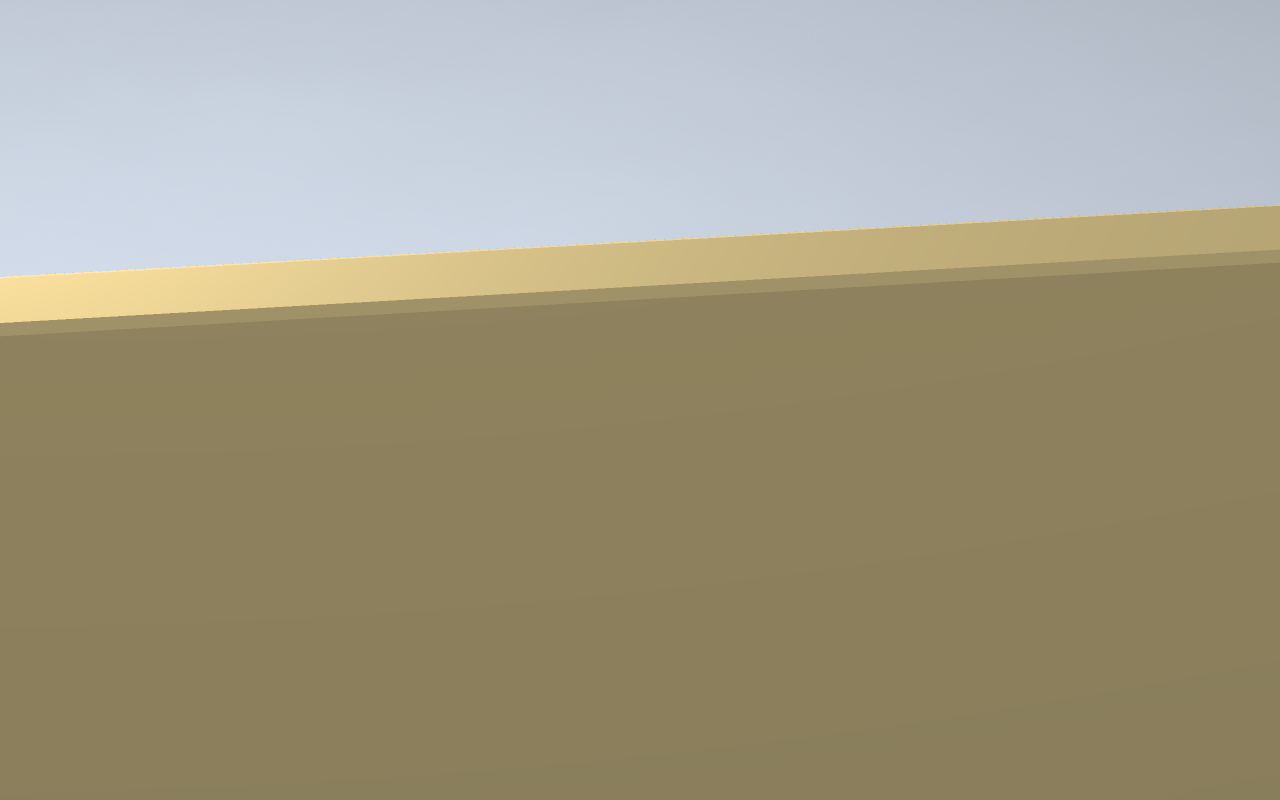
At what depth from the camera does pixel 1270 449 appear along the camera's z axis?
0.476 meters

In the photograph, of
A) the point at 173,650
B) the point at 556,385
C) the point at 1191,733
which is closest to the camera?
the point at 556,385

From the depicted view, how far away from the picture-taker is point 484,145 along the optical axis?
99.0cm

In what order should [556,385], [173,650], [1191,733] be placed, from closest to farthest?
[556,385]
[173,650]
[1191,733]

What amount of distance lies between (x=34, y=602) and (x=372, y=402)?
0.174 feet

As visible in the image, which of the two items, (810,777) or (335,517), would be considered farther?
(810,777)

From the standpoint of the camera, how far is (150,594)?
480 mm

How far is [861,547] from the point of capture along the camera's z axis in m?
0.485

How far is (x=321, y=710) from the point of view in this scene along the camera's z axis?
50.3cm

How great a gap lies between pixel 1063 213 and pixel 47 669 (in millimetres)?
492

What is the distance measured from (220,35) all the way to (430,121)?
0.265 ft

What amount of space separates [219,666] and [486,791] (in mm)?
45

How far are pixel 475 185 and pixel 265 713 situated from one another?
1.559ft

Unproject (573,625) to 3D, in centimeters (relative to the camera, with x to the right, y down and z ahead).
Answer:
(-0.8, 2.7, 49.3)

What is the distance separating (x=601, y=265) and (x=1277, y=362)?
0.078 metres

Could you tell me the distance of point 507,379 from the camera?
1.485ft

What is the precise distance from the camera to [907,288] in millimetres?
446

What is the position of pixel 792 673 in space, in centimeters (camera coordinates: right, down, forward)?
(1.9, 3.3, 50.5)

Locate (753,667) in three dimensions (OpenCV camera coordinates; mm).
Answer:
(14, 32, 503)

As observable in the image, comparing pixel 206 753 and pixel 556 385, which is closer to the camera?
pixel 556 385

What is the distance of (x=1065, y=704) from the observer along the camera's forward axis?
1.695 ft

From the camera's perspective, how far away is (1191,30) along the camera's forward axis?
3.426 feet

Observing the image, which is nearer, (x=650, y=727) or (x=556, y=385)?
(x=556, y=385)
